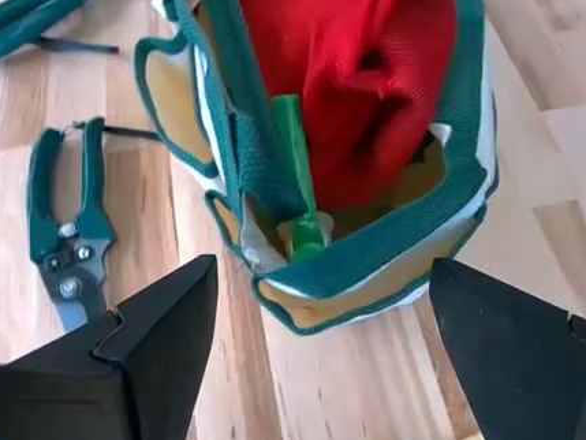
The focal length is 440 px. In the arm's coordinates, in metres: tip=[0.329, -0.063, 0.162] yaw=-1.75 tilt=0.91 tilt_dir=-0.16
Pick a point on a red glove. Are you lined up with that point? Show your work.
Red glove: at (353, 22)
Spot straight below the gripper: (311, 392)
Gap right in the picture ≈ 0.014 m
Gap up in the picture ≈ 0.086 m
Picture right, in the arm's axes = (cos(yaw), sin(yaw)) = (cos(-1.75), sin(-1.75)) = (-0.178, -0.984)
Picture up, in the arm's axes = (-sin(yaw), cos(yaw)) = (0.984, -0.178)
Move = gap right * picture right + gap up * picture up = 0.014 * (-0.178, -0.984) + 0.086 * (0.984, -0.178) = (0.082, -0.029) m
Target = tip + move = (0.329, -0.063) + (0.082, -0.029) = (0.411, -0.092) m
Distance to move = sqrt(0.082^2 + (-0.029)^2) = 0.087 m
Lined up (within 0.02 m)? 0.087 >= 0.02, so no
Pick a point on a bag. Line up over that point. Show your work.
Bag: at (365, 276)
Spot straight below the gripper: (311, 392)
Gap right in the picture ≈ 0.015 m
Gap up in the picture ≈ 0.014 m
Picture right, in the arm's axes = (cos(yaw), sin(yaw)) = (cos(-1.75), sin(-1.75)) = (-0.178, -0.984)
Picture up, in the arm's axes = (-sin(yaw), cos(yaw)) = (0.984, -0.178)
Move = gap right * picture right + gap up * picture up = 0.015 * (-0.178, -0.984) + 0.014 * (0.984, -0.178) = (0.011, -0.017) m
Target = tip + move = (0.329, -0.063) + (0.011, -0.017) = (0.340, -0.080) m
Distance to move = sqrt(0.011^2 + (-0.017)^2) = 0.02025 m
Lined up before the move (within 0.02 m)? 0.02025 >= 0.02, so no
